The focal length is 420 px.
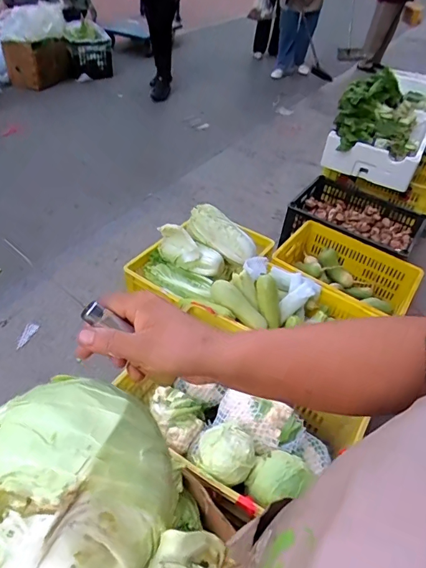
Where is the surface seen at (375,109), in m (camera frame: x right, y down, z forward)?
(0.831, -0.891, 2.132)

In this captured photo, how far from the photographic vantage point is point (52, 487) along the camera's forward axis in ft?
0.766

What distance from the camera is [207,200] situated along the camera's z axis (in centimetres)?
252.8

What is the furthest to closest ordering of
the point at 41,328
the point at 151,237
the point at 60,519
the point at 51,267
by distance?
the point at 151,237 → the point at 51,267 → the point at 41,328 → the point at 60,519

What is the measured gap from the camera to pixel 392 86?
2.158 meters

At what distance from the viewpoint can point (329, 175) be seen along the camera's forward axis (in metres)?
2.226

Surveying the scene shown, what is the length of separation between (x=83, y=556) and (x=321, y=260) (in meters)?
1.822

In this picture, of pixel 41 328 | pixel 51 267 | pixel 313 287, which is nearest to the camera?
pixel 313 287

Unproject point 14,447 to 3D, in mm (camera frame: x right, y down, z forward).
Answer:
(-117, 96, 246)

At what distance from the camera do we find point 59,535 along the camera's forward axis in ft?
0.761

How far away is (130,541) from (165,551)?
0.023 metres

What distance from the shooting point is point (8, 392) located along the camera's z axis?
56.51 inches

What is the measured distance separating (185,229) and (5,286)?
862mm

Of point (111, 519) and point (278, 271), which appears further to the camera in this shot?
point (278, 271)

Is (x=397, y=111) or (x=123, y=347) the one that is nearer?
(x=123, y=347)

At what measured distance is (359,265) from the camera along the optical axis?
6.261ft

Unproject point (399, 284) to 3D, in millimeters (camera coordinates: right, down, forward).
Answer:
(832, 1, 1857)

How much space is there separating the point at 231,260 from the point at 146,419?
52.41 inches

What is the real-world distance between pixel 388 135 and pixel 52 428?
233.5 centimetres

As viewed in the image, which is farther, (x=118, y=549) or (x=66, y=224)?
(x=66, y=224)

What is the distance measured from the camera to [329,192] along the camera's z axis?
2294 millimetres

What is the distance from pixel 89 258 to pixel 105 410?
173.7cm

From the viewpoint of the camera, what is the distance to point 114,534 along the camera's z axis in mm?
247
